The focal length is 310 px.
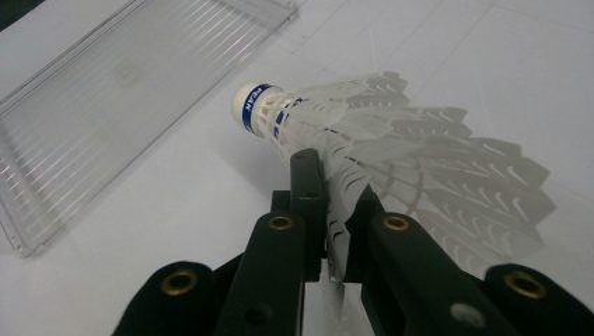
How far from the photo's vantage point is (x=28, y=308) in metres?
0.169

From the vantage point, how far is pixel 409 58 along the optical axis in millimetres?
196

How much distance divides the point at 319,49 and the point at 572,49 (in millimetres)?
149

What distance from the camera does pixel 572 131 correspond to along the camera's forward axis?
0.154 metres

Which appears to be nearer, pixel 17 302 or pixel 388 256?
pixel 388 256

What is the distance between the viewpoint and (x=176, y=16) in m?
0.267

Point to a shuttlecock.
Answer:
(365,134)

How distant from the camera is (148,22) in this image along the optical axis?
270 millimetres

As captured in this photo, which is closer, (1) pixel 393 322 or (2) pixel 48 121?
(1) pixel 393 322

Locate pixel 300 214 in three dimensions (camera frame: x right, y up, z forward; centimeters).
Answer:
(0.1, -1.3, 8.1)

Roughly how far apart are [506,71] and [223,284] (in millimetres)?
197

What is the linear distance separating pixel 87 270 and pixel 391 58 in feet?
0.740

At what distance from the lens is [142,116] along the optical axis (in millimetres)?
218

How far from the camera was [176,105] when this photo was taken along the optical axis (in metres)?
0.217

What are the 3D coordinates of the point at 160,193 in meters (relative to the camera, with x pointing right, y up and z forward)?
(-0.084, -0.016, 0.186)

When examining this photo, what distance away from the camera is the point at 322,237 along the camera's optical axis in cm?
8.3

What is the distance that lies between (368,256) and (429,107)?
0.129 m

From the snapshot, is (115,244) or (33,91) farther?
(33,91)
